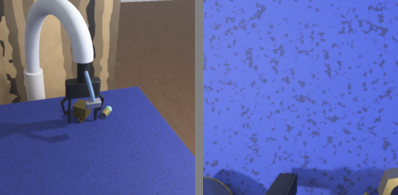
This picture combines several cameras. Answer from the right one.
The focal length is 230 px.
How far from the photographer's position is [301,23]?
0.368ft

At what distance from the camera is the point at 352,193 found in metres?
0.122

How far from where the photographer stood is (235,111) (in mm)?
127

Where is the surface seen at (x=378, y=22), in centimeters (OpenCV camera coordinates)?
(3.7, -3.6, 10.5)

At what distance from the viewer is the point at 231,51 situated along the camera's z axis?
0.122m

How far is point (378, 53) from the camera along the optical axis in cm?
10.7

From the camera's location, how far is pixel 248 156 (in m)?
0.129

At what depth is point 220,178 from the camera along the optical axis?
0.135 metres

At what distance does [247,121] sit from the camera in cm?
12.6

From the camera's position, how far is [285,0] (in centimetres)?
11.2
